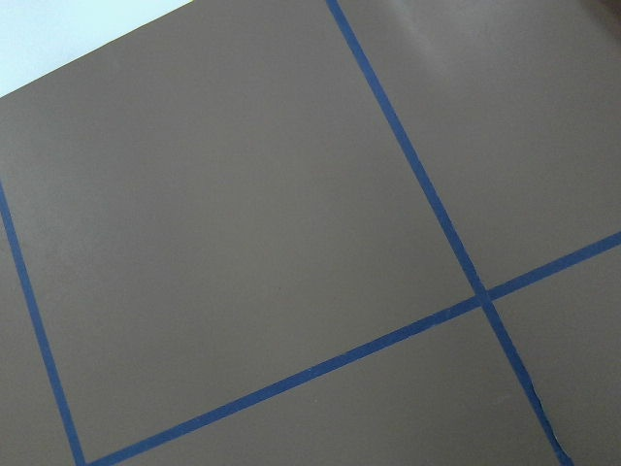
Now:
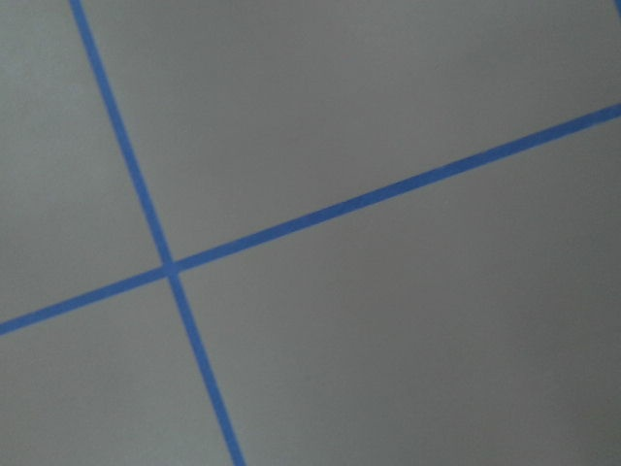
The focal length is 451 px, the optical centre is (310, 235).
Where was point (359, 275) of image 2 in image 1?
out of view
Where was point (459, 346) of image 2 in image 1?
out of view
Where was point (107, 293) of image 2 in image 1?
out of view
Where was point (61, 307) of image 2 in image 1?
out of view
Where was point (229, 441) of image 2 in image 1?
out of view
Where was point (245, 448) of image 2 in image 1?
out of view
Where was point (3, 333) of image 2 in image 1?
out of view
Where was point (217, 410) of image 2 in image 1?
out of view
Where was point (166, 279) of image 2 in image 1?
out of view
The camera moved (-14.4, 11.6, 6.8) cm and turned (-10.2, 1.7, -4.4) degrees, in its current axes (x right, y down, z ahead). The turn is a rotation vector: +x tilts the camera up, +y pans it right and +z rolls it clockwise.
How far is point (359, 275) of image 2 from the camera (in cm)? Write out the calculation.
Match in image 1: out of view, so can't triangulate
Depth by eye ≈ 36.6 cm
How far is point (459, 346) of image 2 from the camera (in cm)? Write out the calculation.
Match in image 1: out of view, so can't triangulate
Depth by eye ≈ 35.9 cm
